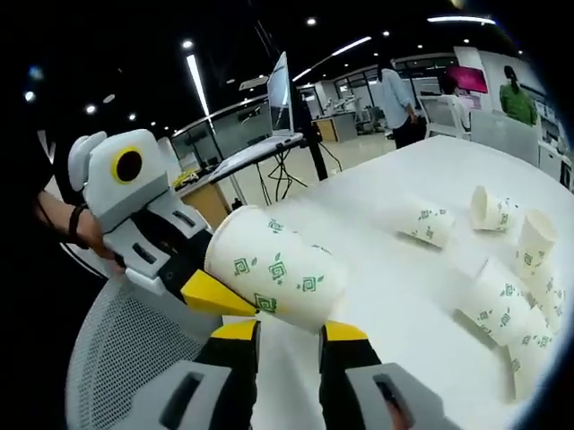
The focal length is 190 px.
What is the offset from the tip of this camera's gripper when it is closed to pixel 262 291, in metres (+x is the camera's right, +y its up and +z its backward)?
(-0.027, 0.017, 0.018)

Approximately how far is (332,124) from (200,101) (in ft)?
11.68

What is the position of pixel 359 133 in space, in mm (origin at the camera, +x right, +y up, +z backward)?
(1856, 2479, -4177)

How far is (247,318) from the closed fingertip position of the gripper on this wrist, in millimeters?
145

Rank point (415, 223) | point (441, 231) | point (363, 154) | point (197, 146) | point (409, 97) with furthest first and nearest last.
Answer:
point (197, 146)
point (363, 154)
point (409, 97)
point (415, 223)
point (441, 231)

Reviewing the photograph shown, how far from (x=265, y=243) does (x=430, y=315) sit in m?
0.20

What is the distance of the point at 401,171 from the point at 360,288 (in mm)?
408

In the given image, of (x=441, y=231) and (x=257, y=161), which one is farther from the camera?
(x=257, y=161)

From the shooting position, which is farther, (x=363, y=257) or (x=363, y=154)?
(x=363, y=154)

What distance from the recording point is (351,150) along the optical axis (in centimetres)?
327.1

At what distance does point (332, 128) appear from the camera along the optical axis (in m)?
4.01

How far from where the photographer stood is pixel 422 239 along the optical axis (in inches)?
8.78

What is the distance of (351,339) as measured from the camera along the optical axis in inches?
3.15

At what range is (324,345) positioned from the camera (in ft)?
0.27

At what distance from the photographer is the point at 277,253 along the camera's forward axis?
0.372ft

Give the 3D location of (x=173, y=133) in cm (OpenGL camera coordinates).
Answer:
(-357.7, 301.2, -457.5)

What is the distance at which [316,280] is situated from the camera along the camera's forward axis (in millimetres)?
109

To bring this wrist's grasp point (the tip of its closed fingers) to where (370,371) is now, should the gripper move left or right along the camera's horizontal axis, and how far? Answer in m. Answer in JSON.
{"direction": "right", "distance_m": 0.019}

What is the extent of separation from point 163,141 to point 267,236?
6360 mm

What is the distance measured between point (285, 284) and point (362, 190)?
391 mm

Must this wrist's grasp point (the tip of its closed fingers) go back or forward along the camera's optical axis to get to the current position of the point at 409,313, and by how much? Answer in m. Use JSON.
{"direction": "forward", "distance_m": 0.037}

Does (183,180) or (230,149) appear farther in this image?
(230,149)

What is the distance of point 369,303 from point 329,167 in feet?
9.56

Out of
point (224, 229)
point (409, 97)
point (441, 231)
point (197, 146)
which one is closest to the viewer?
point (224, 229)

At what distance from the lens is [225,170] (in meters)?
0.44

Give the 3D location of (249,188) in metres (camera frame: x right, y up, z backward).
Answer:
(-0.647, 0.705, -3.146)

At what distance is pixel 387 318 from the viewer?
6.79 inches
